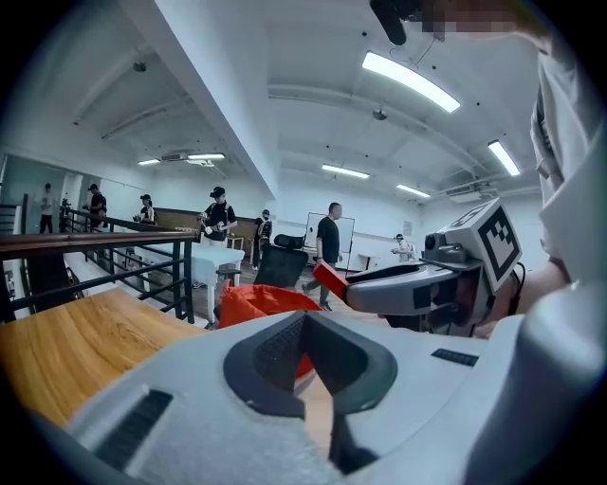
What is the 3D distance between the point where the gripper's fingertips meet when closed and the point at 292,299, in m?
0.19

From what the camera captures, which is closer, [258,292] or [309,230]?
[258,292]

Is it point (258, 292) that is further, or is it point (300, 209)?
point (300, 209)

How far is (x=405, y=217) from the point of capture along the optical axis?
5042 millimetres

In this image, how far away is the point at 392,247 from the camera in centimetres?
508.4

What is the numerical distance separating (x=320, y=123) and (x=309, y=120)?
230 mm

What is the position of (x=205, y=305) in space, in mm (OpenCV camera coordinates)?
(-1350, 904, 1669)

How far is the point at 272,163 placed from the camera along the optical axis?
326.7 centimetres

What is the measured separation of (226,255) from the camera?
1.61m

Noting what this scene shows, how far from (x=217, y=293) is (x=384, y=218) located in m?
5.61

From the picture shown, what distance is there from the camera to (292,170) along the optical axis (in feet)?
14.94

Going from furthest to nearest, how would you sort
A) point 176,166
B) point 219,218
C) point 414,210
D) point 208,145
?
point 414,210, point 176,166, point 208,145, point 219,218

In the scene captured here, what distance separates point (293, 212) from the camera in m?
4.71

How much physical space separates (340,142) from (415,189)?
274.5cm

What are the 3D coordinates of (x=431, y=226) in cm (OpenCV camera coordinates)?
(504.1, -53.9, 453.0)

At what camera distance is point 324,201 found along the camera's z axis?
4.75 metres

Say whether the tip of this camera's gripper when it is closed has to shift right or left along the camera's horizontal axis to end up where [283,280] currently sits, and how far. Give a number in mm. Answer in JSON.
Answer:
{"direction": "left", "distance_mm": 193}

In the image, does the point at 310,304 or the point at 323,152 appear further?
the point at 323,152

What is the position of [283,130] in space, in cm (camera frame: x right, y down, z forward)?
(-45.9, -258.6, 285.5)

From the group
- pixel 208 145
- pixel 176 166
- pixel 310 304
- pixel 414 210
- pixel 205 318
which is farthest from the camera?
pixel 414 210

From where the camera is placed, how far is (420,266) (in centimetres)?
13.7

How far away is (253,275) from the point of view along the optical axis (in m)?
3.35

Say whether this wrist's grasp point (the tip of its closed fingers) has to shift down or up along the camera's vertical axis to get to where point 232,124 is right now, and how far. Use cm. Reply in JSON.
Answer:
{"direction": "up", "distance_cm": 131.8}

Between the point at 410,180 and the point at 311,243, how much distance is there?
3.69 m

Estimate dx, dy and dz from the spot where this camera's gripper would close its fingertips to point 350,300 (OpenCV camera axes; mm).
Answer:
(36, 3, 14)

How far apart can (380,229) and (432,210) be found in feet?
7.88

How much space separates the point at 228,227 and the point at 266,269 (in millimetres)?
1157
